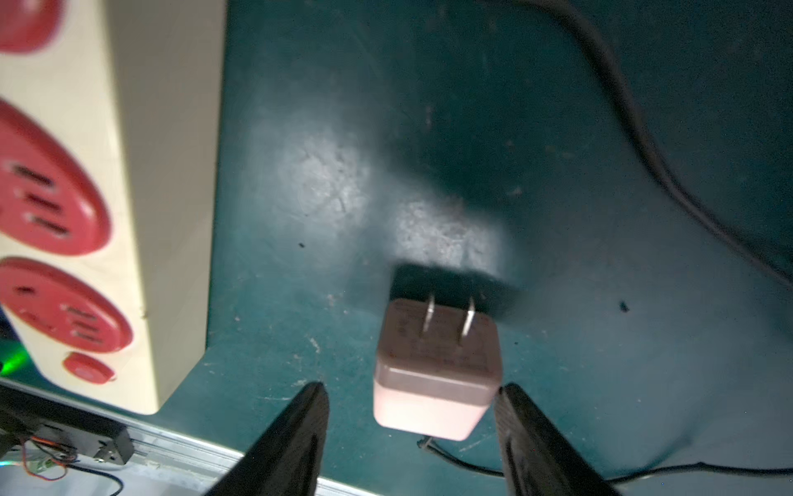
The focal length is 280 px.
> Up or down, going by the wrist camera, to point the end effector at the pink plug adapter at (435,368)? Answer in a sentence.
As shown by the wrist cam, the gripper reaches the pink plug adapter at (435,368) in aim by moving up.
